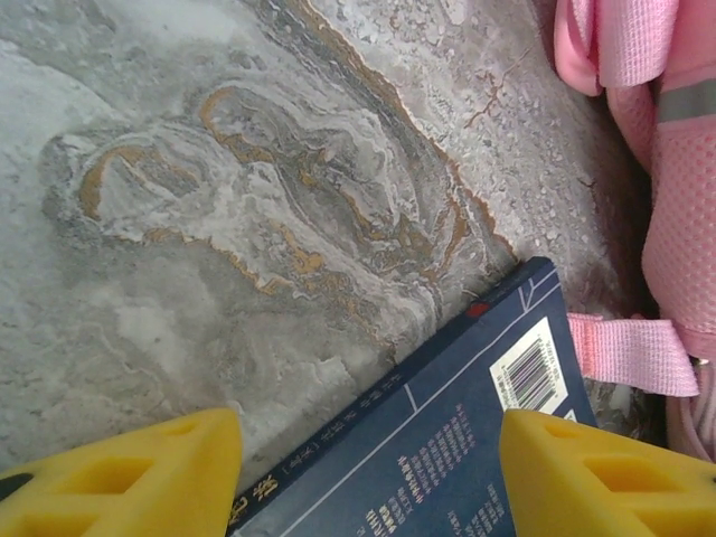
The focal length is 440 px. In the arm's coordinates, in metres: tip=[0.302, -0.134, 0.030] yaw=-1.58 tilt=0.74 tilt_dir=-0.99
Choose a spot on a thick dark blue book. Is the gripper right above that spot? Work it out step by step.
Thick dark blue book: at (404, 463)
Where the gripper would land: (335, 414)
Offset right in the picture ≈ 0.018 m
Offset up in the picture ≈ -0.017 m
Picture right, in the arm's axes = (cos(yaw), sin(yaw)) = (cos(-1.58), sin(-1.58)) = (-0.009, -1.000)
Picture up, in the arm's axes = (-sin(yaw), cos(yaw)) = (1.000, -0.009)
Move = offset right · picture right + offset up · picture up = 0.018 · (-0.009, -1.000) + (-0.017) · (1.000, -0.009) = (-0.017, -0.018) m
Target = tip + move = (0.302, -0.134) + (-0.017, -0.018) = (0.285, -0.152) m
Length of the move = √((-0.017)² + (-0.018)²) = 0.025 m
Lined up (within 0.02 m)? 0.025 ≥ 0.02, so no
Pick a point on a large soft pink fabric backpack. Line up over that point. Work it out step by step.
Large soft pink fabric backpack: at (647, 50)
Where the gripper would land: (335, 414)
Offset right in the picture ≈ 0.087 m
Offset up in the picture ≈ 0.095 m
Picture right, in the arm's axes = (cos(yaw), sin(yaw)) = (cos(-1.58), sin(-1.58)) = (-0.009, -1.000)
Picture up, in the arm's axes = (-sin(yaw), cos(yaw)) = (1.000, -0.009)
Move = offset right · picture right + offset up · picture up = 0.087 · (-0.009, -1.000) + 0.095 · (1.000, -0.009) = (0.094, -0.088) m
Target = tip + move = (0.302, -0.134) + (0.094, -0.088) = (0.396, -0.222) m
Length of the move = √(0.094² + (-0.088)²) = 0.129 m
Lined up already (within 0.02 m)? 0.129 ≥ 0.02, so no
